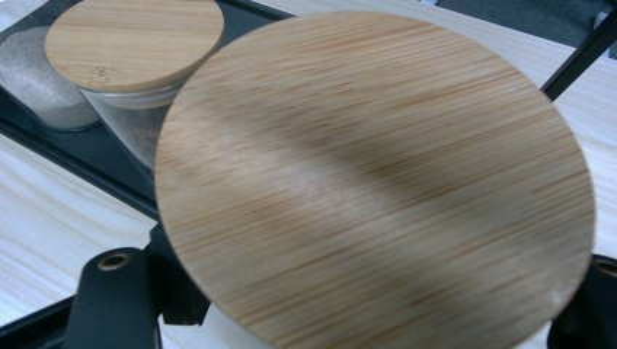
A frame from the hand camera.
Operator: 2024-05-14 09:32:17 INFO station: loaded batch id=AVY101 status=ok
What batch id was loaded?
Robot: The batch id loaded was AVY101.
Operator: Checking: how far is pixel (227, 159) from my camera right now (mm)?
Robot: Roughly 64 mm.
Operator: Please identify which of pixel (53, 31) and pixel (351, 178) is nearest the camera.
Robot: Going with pixel (351, 178).
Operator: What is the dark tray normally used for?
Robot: A tray is normally used for holding or carrying things together.
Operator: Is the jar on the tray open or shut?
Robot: The jar with the wooden lid on the tray is shut.
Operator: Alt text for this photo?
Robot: Wooden lid near a robot gripper, jars on tray
